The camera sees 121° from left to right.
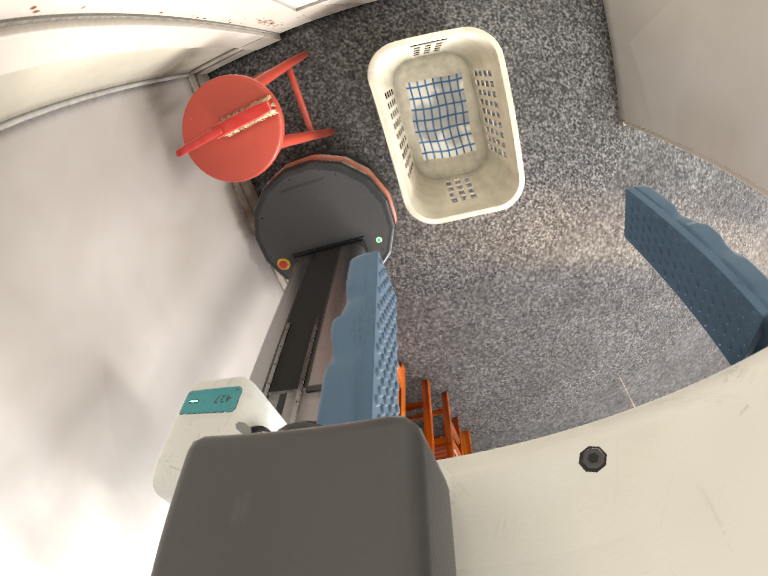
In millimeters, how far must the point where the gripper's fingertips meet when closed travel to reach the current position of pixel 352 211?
1056

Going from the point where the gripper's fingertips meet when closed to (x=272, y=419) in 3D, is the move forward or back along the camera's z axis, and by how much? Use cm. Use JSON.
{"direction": "forward", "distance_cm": 35.8}

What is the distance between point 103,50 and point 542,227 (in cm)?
154.3

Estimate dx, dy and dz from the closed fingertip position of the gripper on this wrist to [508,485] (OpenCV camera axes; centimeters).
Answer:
(1.6, 3.4, -9.3)

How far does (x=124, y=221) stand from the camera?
697mm

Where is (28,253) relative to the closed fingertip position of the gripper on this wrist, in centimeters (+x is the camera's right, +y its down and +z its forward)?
(-64.5, -5.7, 29.4)

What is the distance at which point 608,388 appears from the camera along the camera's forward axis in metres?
2.038

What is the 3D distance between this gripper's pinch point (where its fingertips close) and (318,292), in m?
0.895

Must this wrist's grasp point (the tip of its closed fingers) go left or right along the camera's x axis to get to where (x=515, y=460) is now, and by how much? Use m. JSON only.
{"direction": "right", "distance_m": 0.017}

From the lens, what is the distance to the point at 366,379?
0.274 ft

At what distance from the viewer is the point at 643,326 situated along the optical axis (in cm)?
172.6

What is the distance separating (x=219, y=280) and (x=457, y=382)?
1426mm

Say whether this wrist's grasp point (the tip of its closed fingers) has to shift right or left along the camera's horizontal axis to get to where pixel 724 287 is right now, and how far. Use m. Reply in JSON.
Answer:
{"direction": "right", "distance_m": 0.089}

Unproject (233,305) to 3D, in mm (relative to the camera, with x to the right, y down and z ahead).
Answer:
(-489, 57, 1111)

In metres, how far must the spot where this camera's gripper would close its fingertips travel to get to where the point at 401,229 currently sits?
1.341

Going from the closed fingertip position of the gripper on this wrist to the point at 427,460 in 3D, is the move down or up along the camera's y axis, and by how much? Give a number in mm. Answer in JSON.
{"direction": "down", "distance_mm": 24}

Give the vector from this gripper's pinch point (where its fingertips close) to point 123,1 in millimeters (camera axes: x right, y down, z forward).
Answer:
(-358, -385, 156)

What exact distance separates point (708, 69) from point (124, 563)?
1.757 meters

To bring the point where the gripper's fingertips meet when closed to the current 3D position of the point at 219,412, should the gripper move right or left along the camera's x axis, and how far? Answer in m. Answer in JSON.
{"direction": "left", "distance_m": 0.238}

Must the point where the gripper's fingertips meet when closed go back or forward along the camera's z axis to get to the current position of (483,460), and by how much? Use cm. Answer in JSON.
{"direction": "back", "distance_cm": 8.7}
